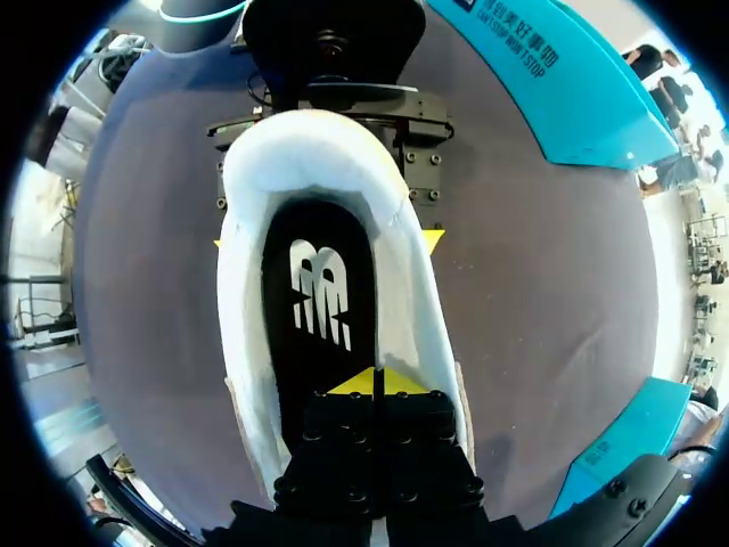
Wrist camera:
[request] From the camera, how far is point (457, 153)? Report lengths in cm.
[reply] 17.2 centimetres
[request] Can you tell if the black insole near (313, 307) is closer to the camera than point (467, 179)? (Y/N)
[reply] Y
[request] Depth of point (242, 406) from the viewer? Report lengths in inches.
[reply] 3.0 inches
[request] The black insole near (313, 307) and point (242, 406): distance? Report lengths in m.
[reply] 0.061 metres
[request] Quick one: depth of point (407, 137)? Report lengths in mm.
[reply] 107 millimetres
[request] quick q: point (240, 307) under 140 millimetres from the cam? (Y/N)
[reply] Y
